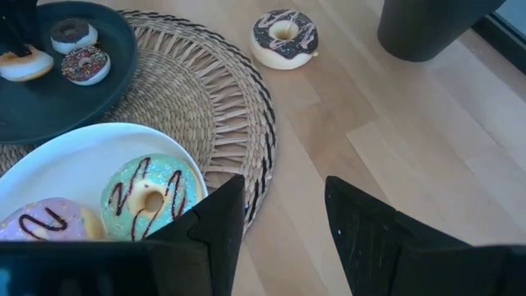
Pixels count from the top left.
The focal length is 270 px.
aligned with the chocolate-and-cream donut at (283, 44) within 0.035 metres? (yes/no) no
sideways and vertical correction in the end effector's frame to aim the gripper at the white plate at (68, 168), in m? 0.197 to the left, then 0.053 down
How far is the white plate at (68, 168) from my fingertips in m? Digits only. 0.244
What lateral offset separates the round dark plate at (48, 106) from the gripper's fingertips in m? 0.242 to the left
